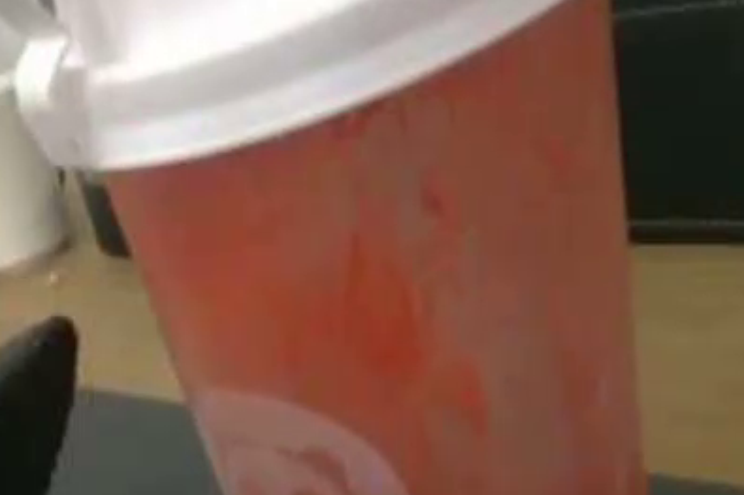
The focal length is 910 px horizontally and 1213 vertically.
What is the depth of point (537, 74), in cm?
10.8
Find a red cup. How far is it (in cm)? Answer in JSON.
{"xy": [388, 285], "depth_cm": 10.8}
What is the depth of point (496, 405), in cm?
11.8
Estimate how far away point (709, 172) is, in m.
0.427
